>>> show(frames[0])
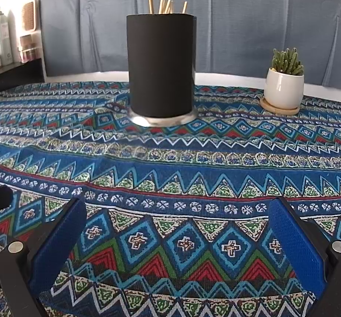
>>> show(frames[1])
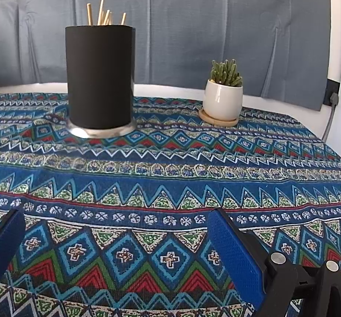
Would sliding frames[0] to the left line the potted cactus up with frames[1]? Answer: Yes
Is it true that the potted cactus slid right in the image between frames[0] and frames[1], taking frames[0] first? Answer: No
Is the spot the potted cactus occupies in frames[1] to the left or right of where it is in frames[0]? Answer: Left
